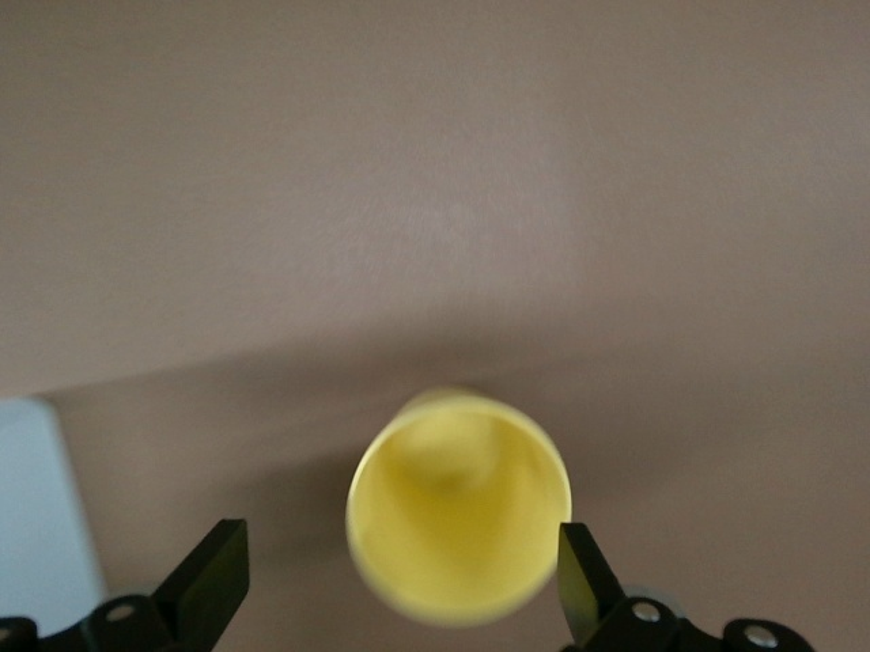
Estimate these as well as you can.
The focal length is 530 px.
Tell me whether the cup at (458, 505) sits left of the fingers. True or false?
false
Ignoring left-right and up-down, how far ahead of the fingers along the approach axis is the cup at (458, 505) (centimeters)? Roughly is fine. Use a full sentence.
To be level with the cup at (458, 505), the gripper must still advance 9 centimeters.
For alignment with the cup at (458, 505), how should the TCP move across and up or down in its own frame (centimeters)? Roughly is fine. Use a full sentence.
The sideways and vertical offset from the gripper's axis to the cup at (458, 505) is 2 centimeters right and 3 centimeters down.
